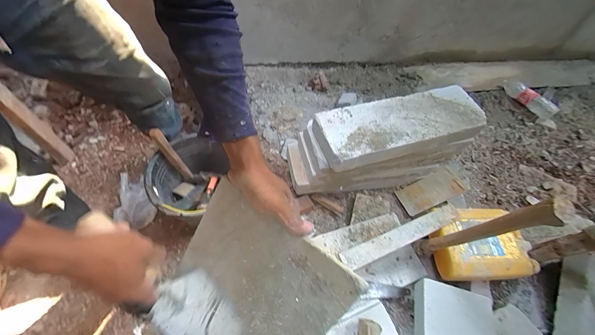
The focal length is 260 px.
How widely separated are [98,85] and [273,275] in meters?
0.524

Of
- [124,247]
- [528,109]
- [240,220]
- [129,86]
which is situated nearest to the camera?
[124,247]

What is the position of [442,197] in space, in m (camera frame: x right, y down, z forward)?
(0.580, 0.121, 1.040)

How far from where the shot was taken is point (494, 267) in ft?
2.559

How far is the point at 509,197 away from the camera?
111.6 centimetres

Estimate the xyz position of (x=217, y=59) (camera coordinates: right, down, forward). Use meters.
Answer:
(-0.103, -0.137, 0.331)

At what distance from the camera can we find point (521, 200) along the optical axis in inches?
43.13

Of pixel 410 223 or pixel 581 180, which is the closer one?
pixel 410 223

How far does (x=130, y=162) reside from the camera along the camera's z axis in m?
1.046

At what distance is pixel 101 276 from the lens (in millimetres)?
290

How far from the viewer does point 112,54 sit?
517mm

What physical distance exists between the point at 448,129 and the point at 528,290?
640 millimetres

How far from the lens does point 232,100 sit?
1.129ft

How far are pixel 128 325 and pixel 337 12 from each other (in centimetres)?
149.5

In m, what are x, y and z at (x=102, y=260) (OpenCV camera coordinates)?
(-0.221, 0.106, 0.294)

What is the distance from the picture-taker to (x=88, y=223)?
33.6 centimetres

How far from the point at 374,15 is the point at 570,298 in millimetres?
1388

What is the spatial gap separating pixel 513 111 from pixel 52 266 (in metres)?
1.924

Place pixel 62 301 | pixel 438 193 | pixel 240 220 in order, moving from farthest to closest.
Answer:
pixel 438 193 → pixel 62 301 → pixel 240 220

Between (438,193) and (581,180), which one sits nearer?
(438,193)

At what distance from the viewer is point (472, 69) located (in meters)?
1.626

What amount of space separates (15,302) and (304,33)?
58.45 inches

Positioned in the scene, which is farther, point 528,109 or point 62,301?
point 528,109
